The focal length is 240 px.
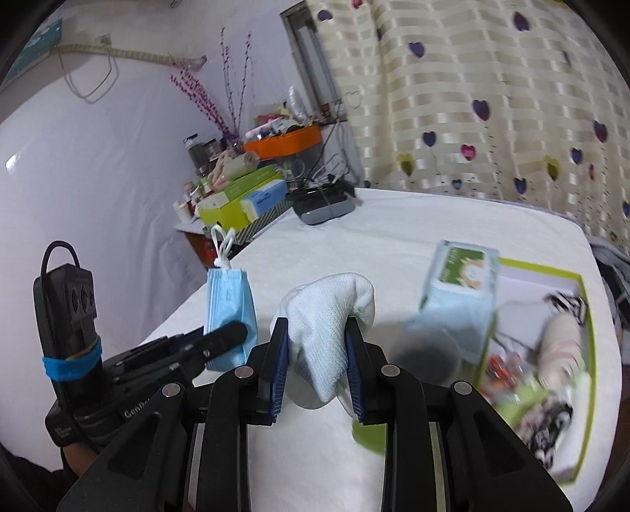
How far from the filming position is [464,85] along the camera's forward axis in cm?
43.2

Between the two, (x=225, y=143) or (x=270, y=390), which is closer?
(x=270, y=390)

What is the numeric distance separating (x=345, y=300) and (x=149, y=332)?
4.536ft

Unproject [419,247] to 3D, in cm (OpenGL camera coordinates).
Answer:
(18.5, 2.9, -39.6)

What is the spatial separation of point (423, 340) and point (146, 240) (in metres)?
1.244

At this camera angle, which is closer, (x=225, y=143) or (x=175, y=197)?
(x=175, y=197)

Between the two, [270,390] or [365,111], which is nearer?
[270,390]

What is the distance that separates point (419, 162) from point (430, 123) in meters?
0.130

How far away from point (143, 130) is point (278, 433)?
1288 millimetres

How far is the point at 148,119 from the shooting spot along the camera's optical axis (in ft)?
2.672

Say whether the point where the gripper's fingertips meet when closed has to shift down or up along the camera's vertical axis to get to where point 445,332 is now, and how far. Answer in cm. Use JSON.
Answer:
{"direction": "down", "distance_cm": 2.7}

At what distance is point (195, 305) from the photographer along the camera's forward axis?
453 mm

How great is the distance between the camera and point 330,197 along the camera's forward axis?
55.4 cm

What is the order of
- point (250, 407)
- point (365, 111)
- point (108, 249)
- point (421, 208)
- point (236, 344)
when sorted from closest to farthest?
point (250, 407), point (236, 344), point (421, 208), point (365, 111), point (108, 249)

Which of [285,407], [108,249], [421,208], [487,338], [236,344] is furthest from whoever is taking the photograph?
[108,249]

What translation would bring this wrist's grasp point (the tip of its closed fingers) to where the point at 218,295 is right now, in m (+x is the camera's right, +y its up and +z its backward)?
(-0.075, 0.012, -0.047)

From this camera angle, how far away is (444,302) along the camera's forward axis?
0.717ft

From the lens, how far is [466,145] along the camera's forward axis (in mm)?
533

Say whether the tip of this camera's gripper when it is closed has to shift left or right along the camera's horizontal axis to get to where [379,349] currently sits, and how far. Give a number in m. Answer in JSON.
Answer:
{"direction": "right", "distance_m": 0.026}

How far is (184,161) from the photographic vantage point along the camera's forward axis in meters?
1.041

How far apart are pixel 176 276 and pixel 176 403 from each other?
1312 mm

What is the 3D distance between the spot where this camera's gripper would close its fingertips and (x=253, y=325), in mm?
74

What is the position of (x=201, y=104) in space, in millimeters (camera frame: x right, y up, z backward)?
(-525, 745, -863)

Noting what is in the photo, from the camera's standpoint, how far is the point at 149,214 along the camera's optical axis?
0.981 m

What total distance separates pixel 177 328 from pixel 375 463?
1.341 feet

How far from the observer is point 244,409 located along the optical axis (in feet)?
0.207

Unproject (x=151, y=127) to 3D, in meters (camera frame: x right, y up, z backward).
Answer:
(-0.788, 0.664, -0.842)
